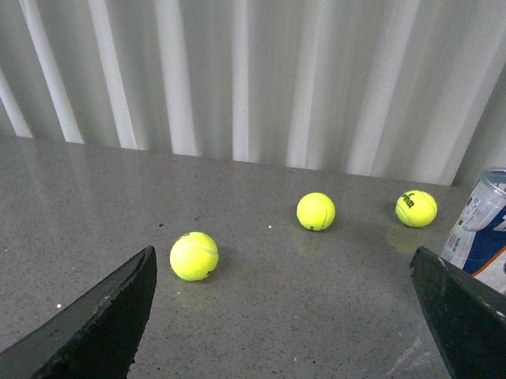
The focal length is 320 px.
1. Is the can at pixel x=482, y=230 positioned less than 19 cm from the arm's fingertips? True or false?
false
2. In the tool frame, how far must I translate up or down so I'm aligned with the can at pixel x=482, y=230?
13.0 cm down
